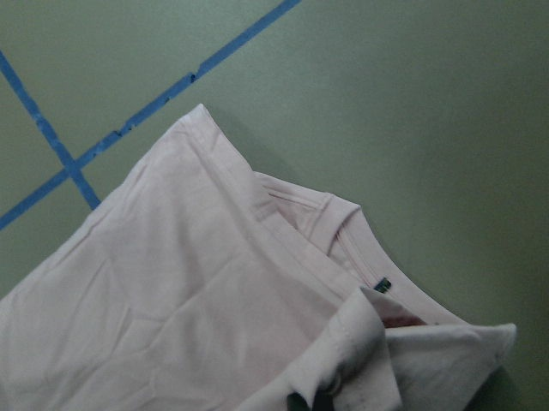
> 20cm — is pixel (130, 65) closer than that to the camera? Yes or no?
no
> How far is pixel (354, 182) from me, looking through this camera? Reply in plain English.
Estimated at 29.9cm.
> Does the gap between the lens and pixel (22, 318) exceed 16cm? Yes or no?
yes
